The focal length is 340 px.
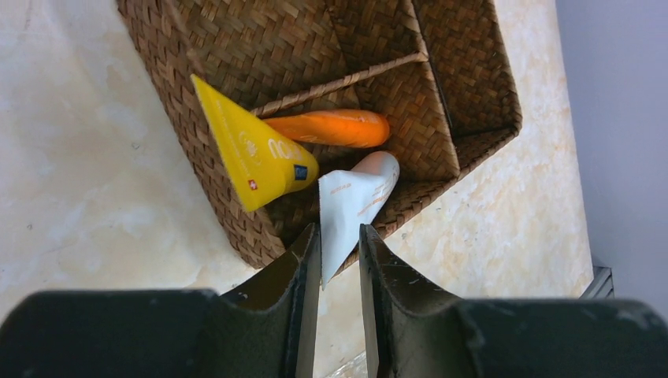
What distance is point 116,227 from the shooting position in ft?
0.629

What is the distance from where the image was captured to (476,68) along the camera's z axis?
30.7 centimetres

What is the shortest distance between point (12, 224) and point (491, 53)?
34.7cm

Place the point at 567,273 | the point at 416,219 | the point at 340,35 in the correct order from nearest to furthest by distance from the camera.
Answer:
the point at 340,35, the point at 416,219, the point at 567,273

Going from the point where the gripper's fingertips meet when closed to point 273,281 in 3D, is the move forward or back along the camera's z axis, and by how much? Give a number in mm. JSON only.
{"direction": "back", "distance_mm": 65}

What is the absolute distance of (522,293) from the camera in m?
0.466

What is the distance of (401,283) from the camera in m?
0.084

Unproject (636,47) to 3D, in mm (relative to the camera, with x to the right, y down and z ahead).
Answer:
(486, -231, 550)

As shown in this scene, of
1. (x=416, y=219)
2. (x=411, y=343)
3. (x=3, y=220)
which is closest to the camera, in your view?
(x=411, y=343)

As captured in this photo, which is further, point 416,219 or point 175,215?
point 416,219

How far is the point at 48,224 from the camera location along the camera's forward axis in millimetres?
174

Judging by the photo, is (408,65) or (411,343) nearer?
(411,343)

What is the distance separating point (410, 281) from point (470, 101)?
0.911ft

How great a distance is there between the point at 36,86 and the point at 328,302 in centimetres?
23.1

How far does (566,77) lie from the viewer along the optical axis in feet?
1.880

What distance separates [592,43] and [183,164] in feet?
2.306

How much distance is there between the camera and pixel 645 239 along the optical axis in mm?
616

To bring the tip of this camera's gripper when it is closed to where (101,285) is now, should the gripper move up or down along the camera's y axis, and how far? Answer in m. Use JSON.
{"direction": "down", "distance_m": 0.034}

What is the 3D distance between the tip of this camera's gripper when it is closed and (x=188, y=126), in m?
0.106

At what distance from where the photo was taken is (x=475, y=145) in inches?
11.72

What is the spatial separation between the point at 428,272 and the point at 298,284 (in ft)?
0.928

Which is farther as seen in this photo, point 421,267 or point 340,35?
point 421,267

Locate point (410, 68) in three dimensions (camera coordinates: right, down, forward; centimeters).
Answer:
(4.9, -8.3, 23.5)

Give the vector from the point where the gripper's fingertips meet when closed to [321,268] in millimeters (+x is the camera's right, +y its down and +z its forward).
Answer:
(-7, 14, -6)

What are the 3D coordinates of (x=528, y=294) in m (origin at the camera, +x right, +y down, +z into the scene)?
(0.267, 0.149, 0.477)

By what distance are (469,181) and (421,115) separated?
17.9 cm

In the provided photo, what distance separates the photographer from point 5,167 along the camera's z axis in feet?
0.542
